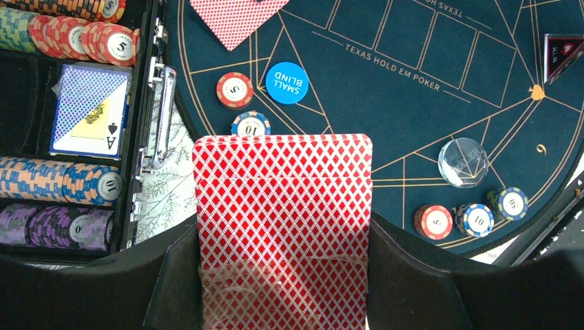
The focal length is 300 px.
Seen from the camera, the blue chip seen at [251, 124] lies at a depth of 31 centimeters.
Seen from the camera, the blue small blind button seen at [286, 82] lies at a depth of 34 centimeters.
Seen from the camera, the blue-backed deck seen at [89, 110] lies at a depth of 30 centimeters.
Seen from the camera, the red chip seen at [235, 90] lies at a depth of 33 centimeters.
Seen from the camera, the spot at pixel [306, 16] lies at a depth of 36 centimeters.
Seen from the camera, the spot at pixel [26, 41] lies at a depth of 29 centimeters.
